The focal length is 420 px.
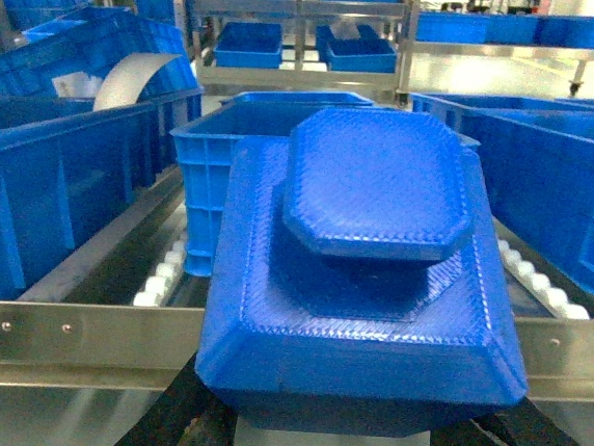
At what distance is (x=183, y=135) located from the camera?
1.373 ft

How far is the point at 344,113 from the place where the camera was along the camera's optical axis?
0.07 metres

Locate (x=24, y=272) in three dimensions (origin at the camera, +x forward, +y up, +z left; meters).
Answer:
(0.434, -0.052, 0.282)

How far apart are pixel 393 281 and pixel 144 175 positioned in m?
0.79

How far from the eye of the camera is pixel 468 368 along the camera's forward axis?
0.196 feet

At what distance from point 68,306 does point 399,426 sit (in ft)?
1.32

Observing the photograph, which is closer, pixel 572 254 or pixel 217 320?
pixel 217 320

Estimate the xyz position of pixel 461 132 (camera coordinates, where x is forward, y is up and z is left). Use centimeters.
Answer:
(84.3, 18.1, -32.9)

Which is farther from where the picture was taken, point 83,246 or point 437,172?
point 83,246

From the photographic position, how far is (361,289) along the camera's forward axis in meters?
0.06

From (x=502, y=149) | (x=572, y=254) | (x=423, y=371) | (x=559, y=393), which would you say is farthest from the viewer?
(x=502, y=149)

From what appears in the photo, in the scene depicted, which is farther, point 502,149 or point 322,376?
point 502,149

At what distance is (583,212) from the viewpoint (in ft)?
1.59

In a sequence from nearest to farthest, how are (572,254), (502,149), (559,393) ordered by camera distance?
(559,393) → (572,254) → (502,149)

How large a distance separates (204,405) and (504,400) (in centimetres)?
4.7

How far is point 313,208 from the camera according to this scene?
0.06 meters

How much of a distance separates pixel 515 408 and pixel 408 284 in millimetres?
28

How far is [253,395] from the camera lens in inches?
2.58

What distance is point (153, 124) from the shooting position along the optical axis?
0.82 metres

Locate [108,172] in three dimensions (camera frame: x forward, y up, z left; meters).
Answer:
(0.627, 0.075, 0.279)

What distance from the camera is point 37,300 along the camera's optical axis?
402 millimetres

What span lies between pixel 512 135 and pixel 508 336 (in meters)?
0.68

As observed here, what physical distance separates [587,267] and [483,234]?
509 millimetres
